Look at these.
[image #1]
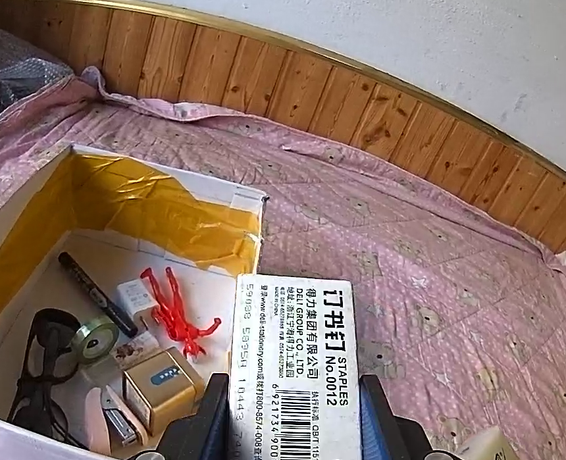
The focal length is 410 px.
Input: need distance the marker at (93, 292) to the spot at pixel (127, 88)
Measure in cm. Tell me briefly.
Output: Close to 56 centimetres.
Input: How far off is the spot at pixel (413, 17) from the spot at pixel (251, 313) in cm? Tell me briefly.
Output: 75 centimetres or so.
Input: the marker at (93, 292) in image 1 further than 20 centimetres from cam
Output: yes
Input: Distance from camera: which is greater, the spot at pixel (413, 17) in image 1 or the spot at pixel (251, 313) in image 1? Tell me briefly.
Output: The spot at pixel (413, 17) in image 1, it's more distant.
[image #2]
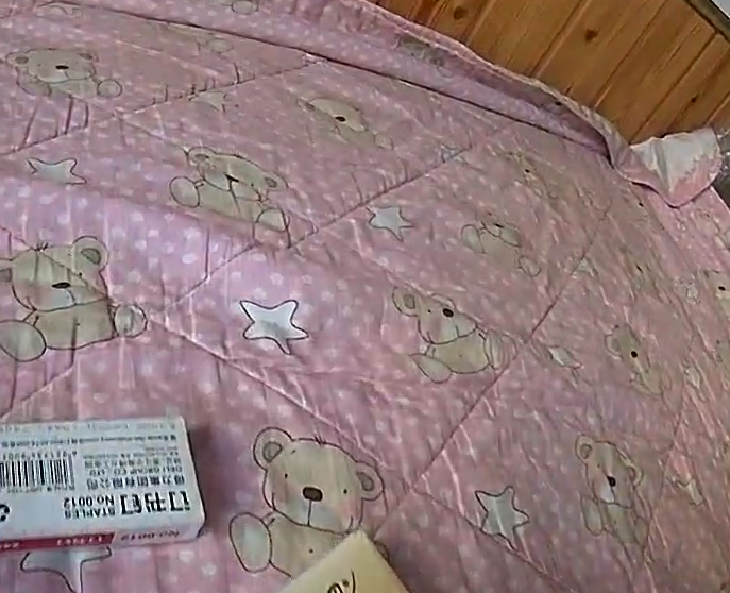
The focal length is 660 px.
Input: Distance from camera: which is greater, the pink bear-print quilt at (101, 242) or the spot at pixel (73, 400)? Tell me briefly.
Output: Probably the pink bear-print quilt at (101, 242).
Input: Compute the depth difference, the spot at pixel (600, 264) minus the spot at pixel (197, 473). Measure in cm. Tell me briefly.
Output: Roughly 28 centimetres farther from the camera.
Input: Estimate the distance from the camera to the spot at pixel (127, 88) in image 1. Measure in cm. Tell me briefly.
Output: 77 centimetres, roughly.
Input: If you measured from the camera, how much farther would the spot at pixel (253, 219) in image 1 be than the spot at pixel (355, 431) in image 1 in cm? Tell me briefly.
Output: Something like 33 centimetres.
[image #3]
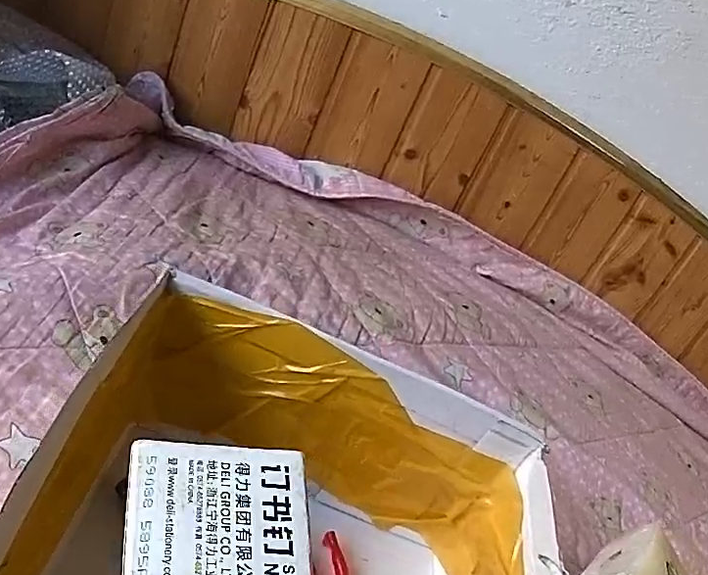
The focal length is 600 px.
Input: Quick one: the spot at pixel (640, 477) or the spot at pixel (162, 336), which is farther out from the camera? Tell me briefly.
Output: the spot at pixel (640, 477)
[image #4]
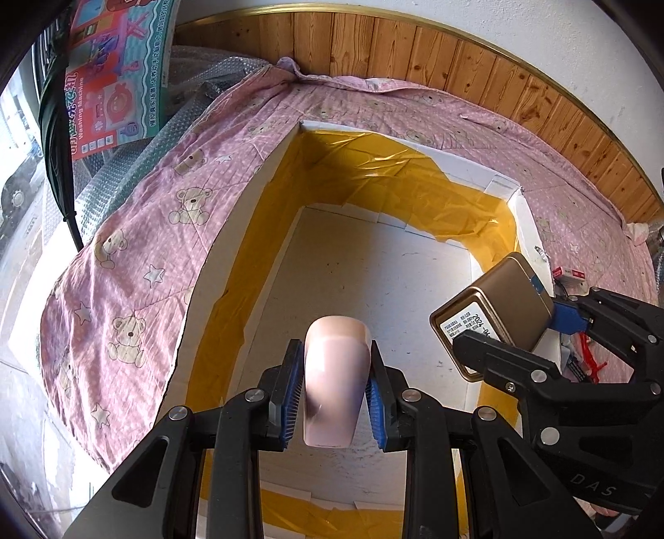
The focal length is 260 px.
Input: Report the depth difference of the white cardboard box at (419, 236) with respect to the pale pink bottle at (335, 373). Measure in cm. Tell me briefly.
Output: Just about 20 centimetres.
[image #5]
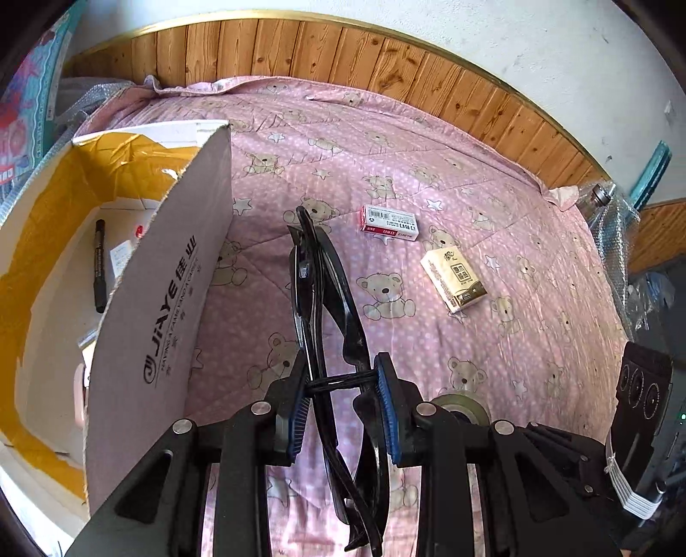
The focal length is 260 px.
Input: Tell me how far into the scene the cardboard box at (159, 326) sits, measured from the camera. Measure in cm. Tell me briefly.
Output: 13 centimetres from the camera.
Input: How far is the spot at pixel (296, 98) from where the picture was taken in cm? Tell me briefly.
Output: Depth: 46 centimetres.
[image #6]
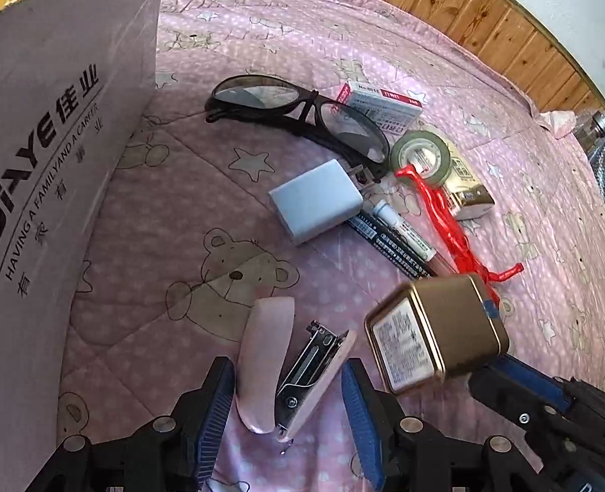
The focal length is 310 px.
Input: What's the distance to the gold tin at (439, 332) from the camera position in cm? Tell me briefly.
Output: Roughly 11 centimetres from the viewpoint.
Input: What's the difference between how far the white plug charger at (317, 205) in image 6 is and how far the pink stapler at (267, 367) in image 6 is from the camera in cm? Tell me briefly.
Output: That's about 4 centimetres.
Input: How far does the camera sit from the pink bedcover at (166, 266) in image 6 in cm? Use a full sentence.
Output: The pink bedcover at (166, 266) in image 6 sits about 14 centimetres away.
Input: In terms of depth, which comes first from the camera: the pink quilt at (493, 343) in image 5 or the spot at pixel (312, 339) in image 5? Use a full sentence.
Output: The spot at pixel (312, 339) in image 5 is nearer the lens.
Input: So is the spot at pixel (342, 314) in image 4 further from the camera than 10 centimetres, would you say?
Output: yes
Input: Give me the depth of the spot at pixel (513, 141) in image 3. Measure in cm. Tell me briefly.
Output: Maybe 66 centimetres.
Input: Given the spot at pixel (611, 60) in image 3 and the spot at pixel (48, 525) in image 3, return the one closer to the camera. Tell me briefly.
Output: Should be the spot at pixel (48, 525) in image 3.
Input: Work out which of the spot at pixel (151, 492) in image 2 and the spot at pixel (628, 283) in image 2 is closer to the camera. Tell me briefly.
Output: That would be the spot at pixel (151, 492) in image 2.
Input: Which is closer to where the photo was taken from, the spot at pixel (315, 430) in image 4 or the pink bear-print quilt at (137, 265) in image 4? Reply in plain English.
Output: The spot at pixel (315, 430) in image 4, by the look of it.
